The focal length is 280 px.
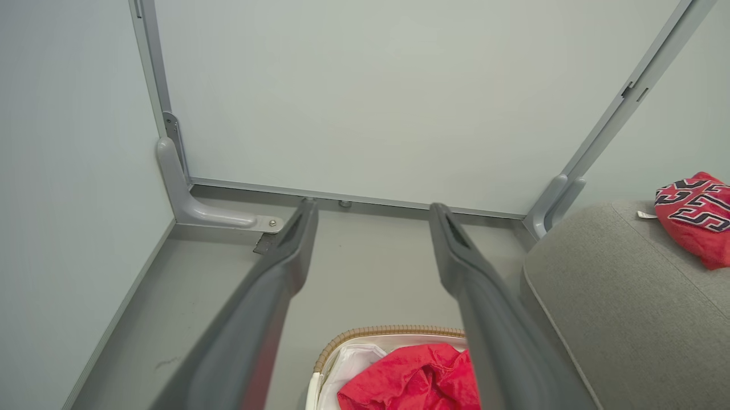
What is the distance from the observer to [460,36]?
0.513 meters

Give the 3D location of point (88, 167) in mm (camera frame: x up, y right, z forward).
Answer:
(33, -326, 310)

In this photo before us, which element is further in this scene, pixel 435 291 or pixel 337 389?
pixel 435 291

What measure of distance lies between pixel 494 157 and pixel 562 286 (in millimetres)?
332

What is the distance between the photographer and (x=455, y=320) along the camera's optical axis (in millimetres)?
598

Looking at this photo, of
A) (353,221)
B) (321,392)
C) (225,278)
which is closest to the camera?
(321,392)

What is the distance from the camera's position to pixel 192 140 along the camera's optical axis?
1.934ft

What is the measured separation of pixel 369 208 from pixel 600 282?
0.551 m

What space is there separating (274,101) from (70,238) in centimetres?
38.4

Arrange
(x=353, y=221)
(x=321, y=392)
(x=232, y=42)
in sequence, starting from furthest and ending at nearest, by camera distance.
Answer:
(x=353, y=221)
(x=232, y=42)
(x=321, y=392)

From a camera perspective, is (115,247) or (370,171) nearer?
(115,247)

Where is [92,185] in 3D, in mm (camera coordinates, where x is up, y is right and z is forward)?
(12, -332, 320)

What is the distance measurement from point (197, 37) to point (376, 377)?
0.619 meters

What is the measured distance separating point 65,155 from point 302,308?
1.410 ft

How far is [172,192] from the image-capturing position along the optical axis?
0.503 metres

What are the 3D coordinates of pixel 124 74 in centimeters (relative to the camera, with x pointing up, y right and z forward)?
(15.9, -31.6, 34.7)

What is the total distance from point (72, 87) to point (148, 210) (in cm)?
23.2

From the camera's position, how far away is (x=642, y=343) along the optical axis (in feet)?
1.190

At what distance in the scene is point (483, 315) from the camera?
67 millimetres

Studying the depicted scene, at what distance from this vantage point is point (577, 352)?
45.1 cm

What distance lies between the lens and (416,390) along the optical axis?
14.53 inches

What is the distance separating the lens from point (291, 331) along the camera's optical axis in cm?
51.1

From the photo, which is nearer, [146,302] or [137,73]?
[137,73]
